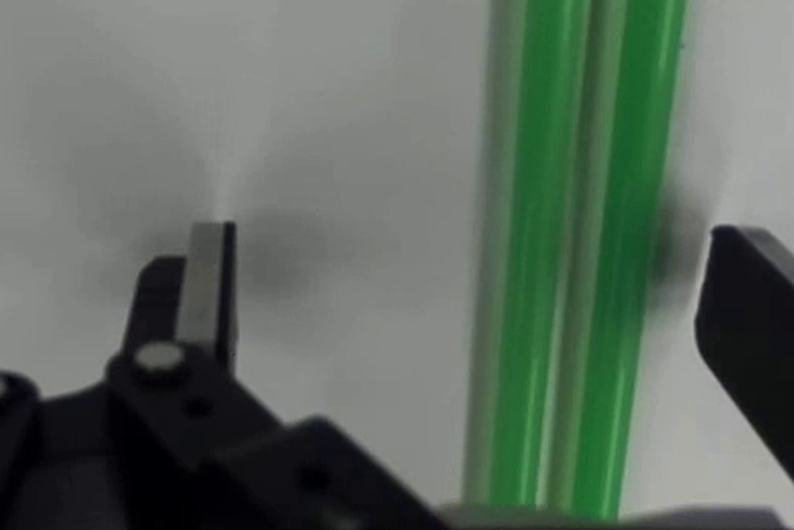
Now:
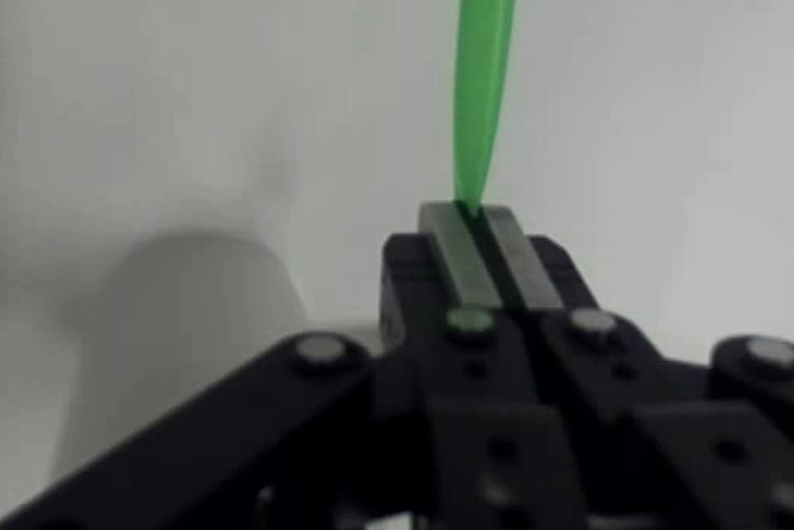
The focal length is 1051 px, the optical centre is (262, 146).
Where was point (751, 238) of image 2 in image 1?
out of view
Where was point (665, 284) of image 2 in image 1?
out of view
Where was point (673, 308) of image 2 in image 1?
out of view
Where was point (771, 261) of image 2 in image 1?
out of view
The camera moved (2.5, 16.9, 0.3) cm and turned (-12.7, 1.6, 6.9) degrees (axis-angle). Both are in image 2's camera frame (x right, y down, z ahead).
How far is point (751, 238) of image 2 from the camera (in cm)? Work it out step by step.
Same point in image 1: out of view, so can't triangulate
Estimated depth ≈ 32.4 cm
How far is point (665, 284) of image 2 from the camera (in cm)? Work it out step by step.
Same point in image 1: out of view, so can't triangulate
Estimated depth ≈ 33.2 cm
